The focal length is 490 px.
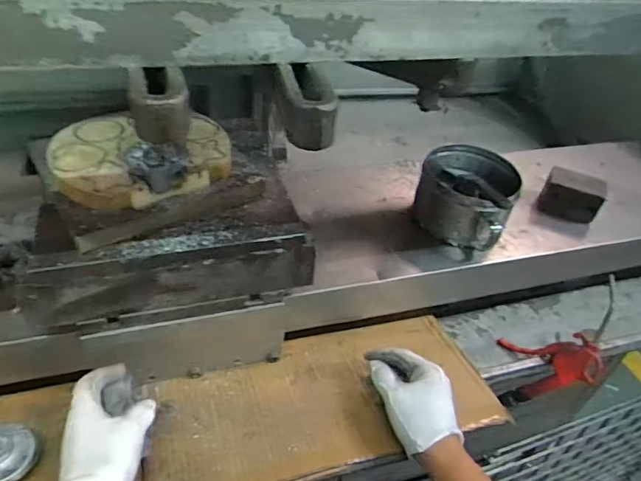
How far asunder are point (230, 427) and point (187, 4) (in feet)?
1.383

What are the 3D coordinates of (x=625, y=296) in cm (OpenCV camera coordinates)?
(53.5, 9.8, 85.2)

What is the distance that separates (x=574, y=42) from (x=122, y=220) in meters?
0.405

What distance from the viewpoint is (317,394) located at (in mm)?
575

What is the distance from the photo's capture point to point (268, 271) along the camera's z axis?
0.519 meters

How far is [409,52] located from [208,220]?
261 mm

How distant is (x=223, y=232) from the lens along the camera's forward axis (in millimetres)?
482

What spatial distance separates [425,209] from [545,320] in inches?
10.94

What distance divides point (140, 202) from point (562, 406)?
1.017m

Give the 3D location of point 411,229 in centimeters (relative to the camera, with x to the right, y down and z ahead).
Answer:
(13.6, -1.7, 72.2)

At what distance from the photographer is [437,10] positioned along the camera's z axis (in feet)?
1.049

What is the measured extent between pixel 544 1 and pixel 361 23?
131 millimetres

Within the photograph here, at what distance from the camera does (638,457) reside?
3.748ft

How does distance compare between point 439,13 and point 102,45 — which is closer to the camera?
point 102,45

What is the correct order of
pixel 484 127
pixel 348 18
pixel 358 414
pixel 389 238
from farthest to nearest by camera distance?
pixel 484 127 > pixel 389 238 > pixel 358 414 > pixel 348 18

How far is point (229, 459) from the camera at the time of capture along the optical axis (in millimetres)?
495

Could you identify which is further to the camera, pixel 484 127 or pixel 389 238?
pixel 484 127

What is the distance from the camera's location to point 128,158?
0.490 m

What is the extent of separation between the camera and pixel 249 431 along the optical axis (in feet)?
1.725

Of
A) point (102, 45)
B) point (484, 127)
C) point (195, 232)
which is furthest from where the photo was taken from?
point (484, 127)

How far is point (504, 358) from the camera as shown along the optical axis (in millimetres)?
715

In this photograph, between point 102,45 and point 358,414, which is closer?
point 102,45

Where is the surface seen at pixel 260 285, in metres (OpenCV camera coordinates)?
(-0.066, 0.050, 0.535)
